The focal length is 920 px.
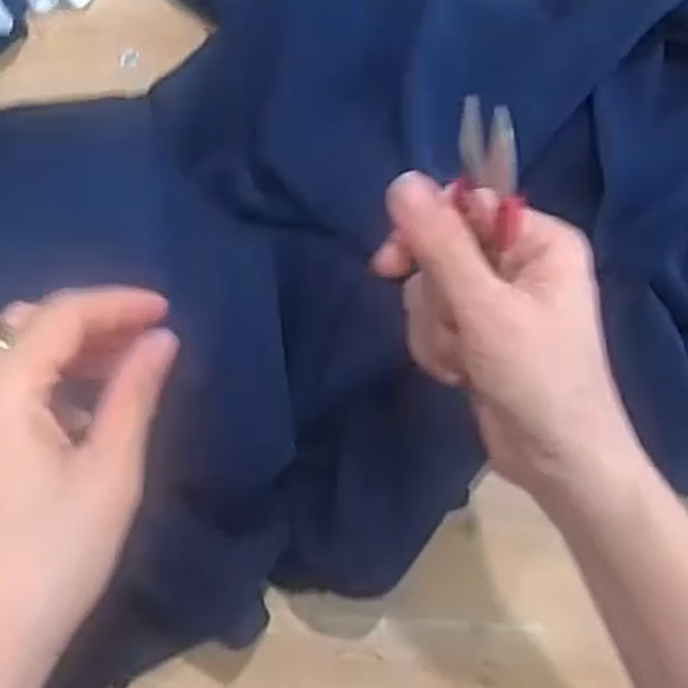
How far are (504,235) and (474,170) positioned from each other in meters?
0.025

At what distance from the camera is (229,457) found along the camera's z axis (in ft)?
1.472

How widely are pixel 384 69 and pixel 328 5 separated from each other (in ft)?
0.189

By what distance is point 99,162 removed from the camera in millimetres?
486

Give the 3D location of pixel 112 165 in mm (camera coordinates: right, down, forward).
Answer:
(-126, -97, 485)

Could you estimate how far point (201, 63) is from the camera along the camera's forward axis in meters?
0.500

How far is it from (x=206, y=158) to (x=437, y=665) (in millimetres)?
272

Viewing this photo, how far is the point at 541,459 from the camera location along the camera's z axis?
1.065 ft

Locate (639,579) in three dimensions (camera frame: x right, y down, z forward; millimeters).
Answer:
(96, 74, 327)

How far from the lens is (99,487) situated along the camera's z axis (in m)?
0.308

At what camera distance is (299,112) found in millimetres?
472

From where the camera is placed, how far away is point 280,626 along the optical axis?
1.551 ft

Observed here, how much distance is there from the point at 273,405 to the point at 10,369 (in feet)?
0.554

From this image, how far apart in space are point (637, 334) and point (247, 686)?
0.247 meters

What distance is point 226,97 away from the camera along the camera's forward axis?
48.8 centimetres

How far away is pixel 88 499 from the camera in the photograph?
305mm

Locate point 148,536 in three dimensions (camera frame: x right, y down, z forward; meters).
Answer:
(-0.092, 0.086, 0.452)
